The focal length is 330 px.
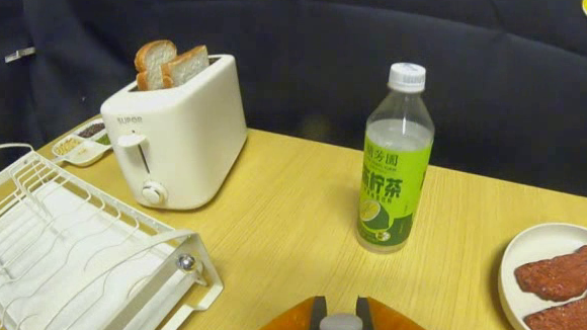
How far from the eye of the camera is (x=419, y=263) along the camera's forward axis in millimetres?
309

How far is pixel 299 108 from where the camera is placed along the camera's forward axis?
58.7 centimetres

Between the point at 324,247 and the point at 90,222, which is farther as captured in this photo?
the point at 90,222

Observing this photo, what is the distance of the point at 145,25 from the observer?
61.0 cm

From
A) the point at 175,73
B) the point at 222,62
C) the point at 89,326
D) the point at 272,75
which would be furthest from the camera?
the point at 272,75

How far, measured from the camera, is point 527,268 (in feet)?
0.85

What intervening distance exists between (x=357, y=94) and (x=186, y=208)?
335 millimetres

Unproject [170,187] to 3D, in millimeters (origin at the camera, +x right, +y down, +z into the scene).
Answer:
(-146, 30, 371)

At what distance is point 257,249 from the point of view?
350 mm

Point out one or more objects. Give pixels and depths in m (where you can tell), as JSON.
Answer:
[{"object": "white toaster", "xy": [180, 135], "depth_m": 0.339}, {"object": "green-labelled bottle", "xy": [395, 165], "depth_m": 0.257}, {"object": "white wire dish rack", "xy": [69, 276]}, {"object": "wooden table", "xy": [297, 226], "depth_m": 0.377}, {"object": "white plate", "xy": [573, 289], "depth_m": 0.218}]

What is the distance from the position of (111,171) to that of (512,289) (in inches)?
22.95

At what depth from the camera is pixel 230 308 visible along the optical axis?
0.29 m

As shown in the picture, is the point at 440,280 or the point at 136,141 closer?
the point at 440,280

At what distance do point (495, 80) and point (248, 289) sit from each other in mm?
473

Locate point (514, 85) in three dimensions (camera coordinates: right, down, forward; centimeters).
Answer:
(33.7, -14.6, 41.7)

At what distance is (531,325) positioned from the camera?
201mm

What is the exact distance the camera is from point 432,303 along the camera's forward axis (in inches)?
10.40

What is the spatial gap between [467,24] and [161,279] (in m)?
0.52
